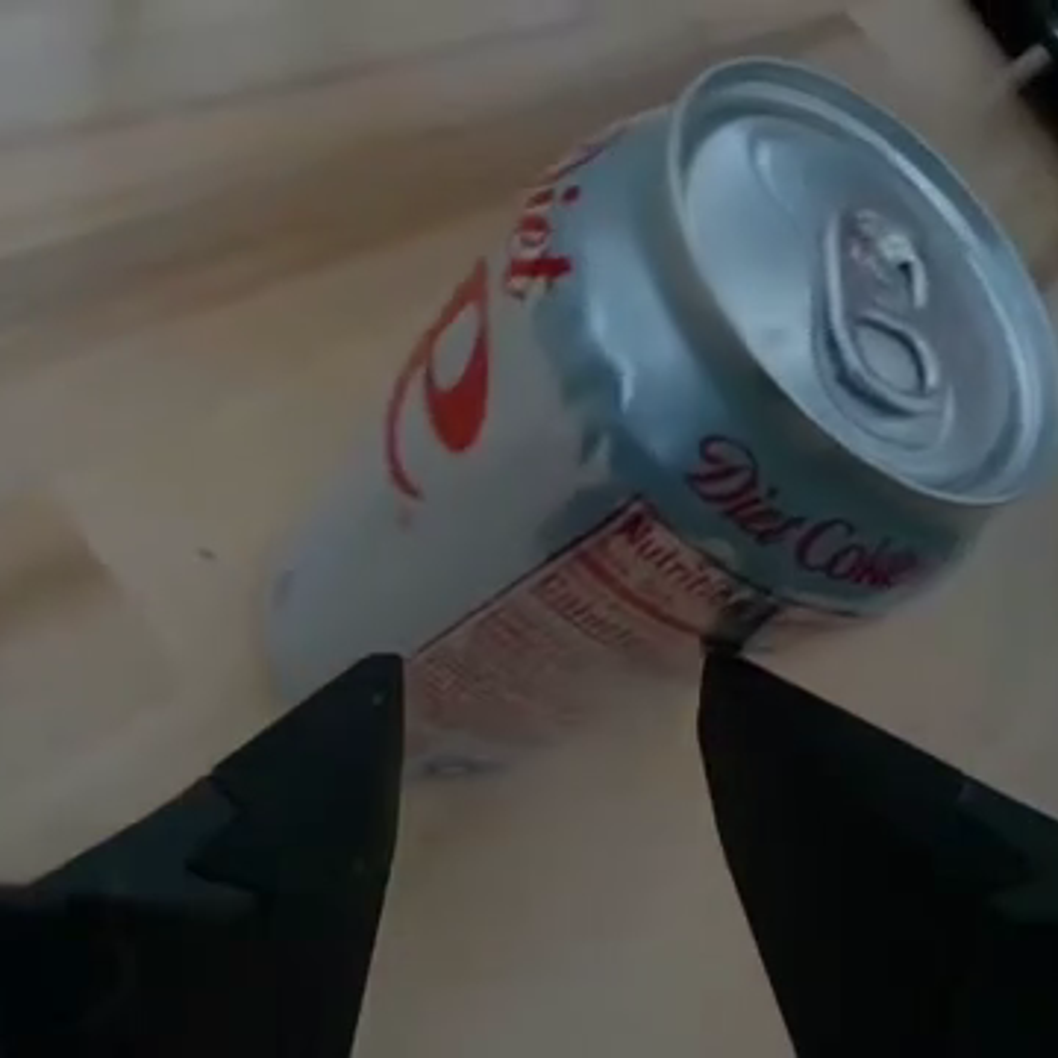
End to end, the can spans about 5.1 inches.
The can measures 2.1 inches across.
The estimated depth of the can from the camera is 3.4 inches.
